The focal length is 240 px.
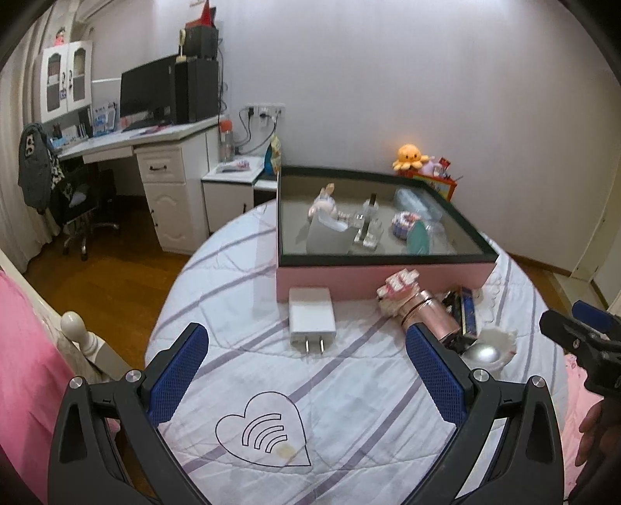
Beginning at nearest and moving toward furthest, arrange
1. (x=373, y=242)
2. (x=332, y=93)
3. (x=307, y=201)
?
(x=373, y=242)
(x=307, y=201)
(x=332, y=93)

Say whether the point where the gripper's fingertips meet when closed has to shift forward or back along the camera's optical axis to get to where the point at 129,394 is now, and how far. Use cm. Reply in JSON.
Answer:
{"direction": "back", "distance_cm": 8.0}

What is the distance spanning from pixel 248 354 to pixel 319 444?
0.305ft

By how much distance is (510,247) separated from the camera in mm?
1532

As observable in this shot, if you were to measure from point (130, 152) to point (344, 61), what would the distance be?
1.250m

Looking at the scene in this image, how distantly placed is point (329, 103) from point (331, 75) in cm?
17.8

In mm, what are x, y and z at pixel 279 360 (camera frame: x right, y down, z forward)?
(-21, 86, 183)

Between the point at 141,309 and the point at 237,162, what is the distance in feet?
3.128

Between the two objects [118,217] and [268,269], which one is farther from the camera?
[118,217]

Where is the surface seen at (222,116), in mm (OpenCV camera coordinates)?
(-501, -843, 1212)

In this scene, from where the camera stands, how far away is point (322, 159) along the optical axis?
139.9 cm

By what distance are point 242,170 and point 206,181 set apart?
0.205m

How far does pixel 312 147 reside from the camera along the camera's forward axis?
53.56 inches

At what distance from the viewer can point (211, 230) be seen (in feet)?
4.520

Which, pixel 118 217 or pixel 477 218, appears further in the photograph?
pixel 118 217

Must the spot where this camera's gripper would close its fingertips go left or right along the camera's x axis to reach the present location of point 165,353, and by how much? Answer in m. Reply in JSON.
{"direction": "left", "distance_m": 0.055}

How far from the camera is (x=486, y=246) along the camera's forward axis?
0.853 ft

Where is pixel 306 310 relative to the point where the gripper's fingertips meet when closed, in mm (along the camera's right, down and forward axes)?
(1, 14, 76)

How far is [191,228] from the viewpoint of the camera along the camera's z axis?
119.8cm

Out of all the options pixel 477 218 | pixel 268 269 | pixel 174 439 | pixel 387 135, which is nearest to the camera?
pixel 174 439

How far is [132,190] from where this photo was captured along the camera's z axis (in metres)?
1.695

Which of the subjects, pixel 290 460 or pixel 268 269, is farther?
pixel 268 269

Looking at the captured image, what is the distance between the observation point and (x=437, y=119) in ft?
3.657

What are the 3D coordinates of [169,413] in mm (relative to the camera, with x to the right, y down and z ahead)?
(-49, 57, 62)

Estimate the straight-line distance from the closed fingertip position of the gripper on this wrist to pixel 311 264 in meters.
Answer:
0.084

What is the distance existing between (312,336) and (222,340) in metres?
0.079

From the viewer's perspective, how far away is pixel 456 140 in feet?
3.815
